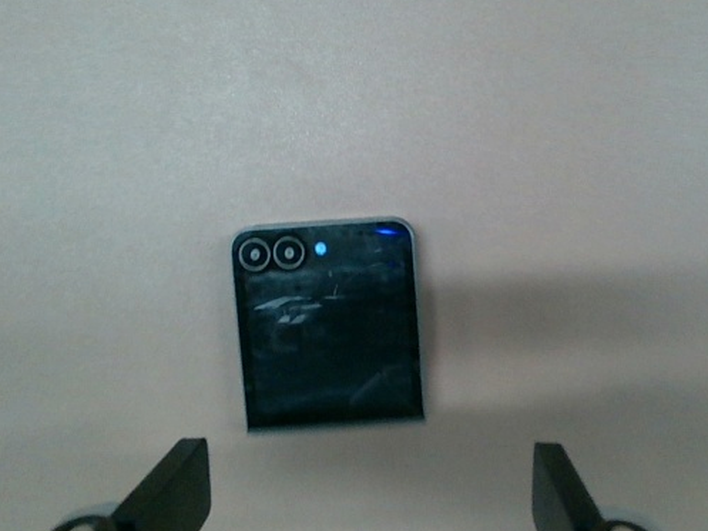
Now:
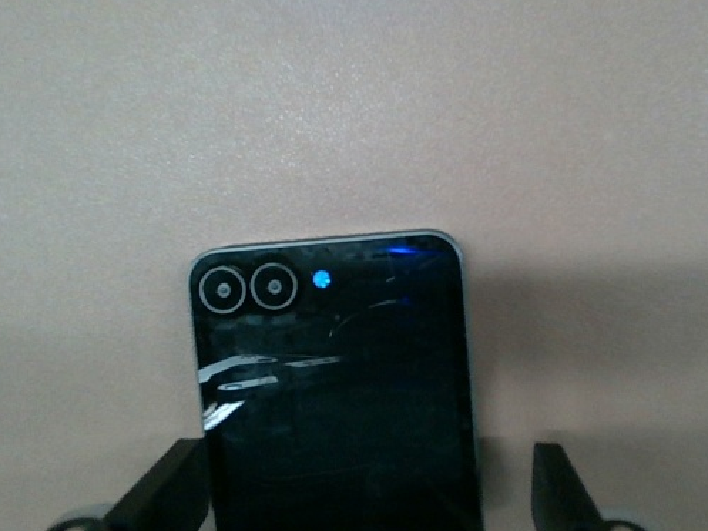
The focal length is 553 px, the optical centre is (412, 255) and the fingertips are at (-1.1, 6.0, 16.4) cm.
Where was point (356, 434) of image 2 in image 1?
[341, 354]
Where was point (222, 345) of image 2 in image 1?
[253, 291]
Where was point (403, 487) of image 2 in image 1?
[372, 389]
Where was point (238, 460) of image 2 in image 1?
[262, 370]
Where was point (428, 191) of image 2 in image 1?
[393, 191]
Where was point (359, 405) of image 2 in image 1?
[344, 334]
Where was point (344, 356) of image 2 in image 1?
[334, 301]
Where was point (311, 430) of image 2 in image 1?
[312, 349]
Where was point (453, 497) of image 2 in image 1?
[406, 395]
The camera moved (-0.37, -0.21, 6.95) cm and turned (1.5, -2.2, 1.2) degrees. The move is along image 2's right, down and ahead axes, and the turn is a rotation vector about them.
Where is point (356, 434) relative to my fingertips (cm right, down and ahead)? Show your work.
Match in image 1: (341, 354)
Lens distortion: small
Without the rotation = (341, 354) rotated by (-1.5, 2.2, -1.2) degrees = (364, 370)
Parallax in y = 370 - 434 = -64 px
Pixels from centre = 370 - 255 = 115 px
Depth = (focal length * move down - pixels from centre * move ahead) / parallax = (553 * (-0.21) - 115 * 6.95) / (-64) = (-116.13 - 799.25) / (-64) = -915.38 / (-64) = 14.3 cm
Right of the camera = (x - centre x) * depth / focal length = (356 - 412) * 14.3 / 553 = -1.4 cm
Down from the camera = (y - centre y) * depth / focal length = (434 - 255) * 14.3 / 553 = 4.6 cm
Offset = (right, down, depth) - fingertips = (-1.4, 4.6, 14.3) - (-1.1, 6.0, 16.4) = (-0.3, -1.4, -2.1) cm
Is that point where the fingertips would close? maybe
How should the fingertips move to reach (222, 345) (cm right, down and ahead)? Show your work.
Match in image 1: (253, 291)
Lens distortion: small
Without the rotation = (253, 291) rotated by (-1.5, 2.2, -1.2) degrees = (276, 308)
Parallax in x = 276 - 222 = 54 px
Pixels from centre = 276 - 412 = -136 px
Depth = (focal length * move right - pixels from centre * move ahead) / parallax = (553 * (-0.37) - (-136) * 6.95) / 54 = (-204.61 - (-945.2)) / 54 = 740.59 / 54 = 13.7 cm
Right of the camera = (x - centre x) * depth / focal length = (222 - 412) * 13.7 / 553 = -4.7 cm
Down from the camera = (y - centre y) * depth / focal length = (345 - 255) * 13.7 / 553 = 2.2 cm
Offset = (right, down, depth) - fingertips = (-4.7, 2.2, 13.7) - (-1.1, 6.0, 16.4) = (-3.6, -3.8, -2.7) cm
Is that point where the fingertips would close? no
